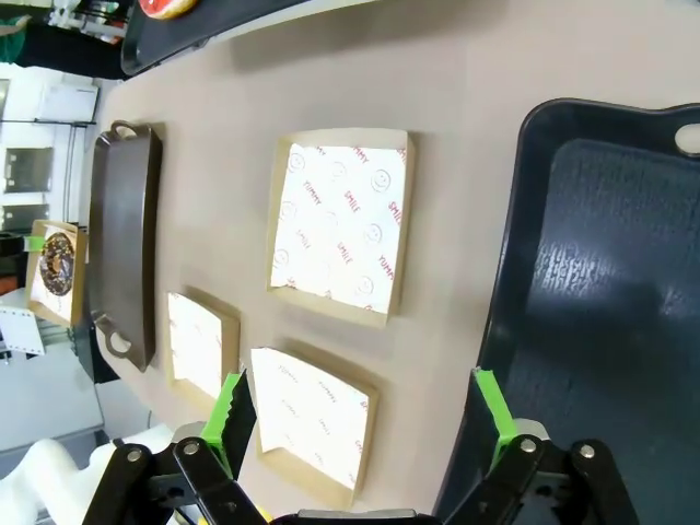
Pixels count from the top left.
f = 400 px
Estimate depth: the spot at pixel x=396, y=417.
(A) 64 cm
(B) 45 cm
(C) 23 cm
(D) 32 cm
(D)
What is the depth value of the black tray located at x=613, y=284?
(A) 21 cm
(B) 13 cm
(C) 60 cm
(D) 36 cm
(A)
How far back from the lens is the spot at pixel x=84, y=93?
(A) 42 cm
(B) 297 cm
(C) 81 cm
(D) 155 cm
(B)
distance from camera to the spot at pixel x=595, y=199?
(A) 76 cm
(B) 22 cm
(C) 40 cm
(B)
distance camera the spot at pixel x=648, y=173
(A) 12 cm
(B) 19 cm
(B)
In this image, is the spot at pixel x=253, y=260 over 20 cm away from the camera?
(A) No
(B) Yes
(B)
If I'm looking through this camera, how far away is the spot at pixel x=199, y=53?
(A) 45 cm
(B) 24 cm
(A)
